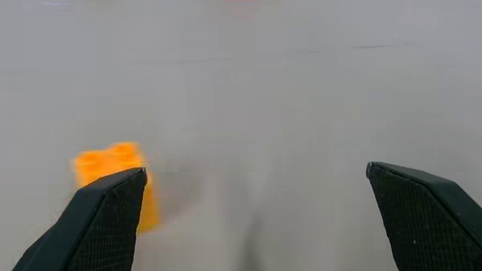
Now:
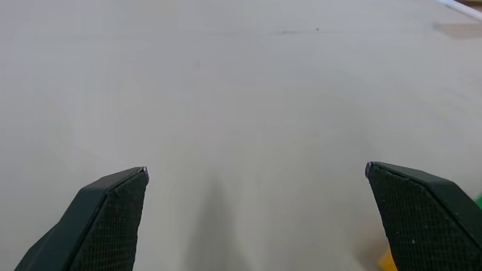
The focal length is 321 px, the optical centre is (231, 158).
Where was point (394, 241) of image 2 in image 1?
on the gripper
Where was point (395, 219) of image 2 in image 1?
on the gripper
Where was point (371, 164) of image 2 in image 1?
on the gripper
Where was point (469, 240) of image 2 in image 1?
on the gripper
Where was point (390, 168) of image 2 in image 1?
on the gripper
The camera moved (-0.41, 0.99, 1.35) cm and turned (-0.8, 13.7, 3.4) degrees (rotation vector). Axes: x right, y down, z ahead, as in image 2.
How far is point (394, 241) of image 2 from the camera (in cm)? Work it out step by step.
In image 1: it moves with the camera, so can't triangulate
Estimated depth ≈ 8.5 cm
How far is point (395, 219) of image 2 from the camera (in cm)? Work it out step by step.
In image 1: it moves with the camera, so can't triangulate
Estimated depth ≈ 8.5 cm
